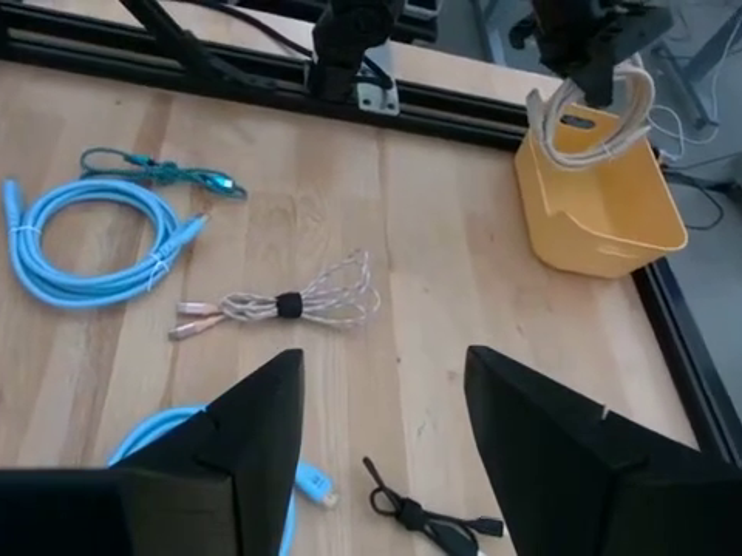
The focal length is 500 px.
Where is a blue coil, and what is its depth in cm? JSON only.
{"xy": [85, 240], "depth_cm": 43.3}
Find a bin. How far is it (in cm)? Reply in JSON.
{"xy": [609, 201], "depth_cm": 61.6}
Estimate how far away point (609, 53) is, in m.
0.411
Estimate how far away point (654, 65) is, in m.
2.855
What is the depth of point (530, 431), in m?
0.077
